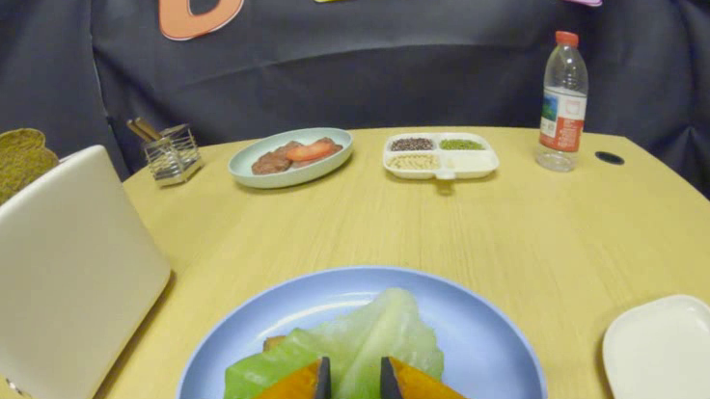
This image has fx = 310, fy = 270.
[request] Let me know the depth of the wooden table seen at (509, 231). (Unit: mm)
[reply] about 281 mm
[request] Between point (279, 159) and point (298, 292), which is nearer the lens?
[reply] point (298, 292)
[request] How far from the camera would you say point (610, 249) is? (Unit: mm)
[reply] about 229 mm
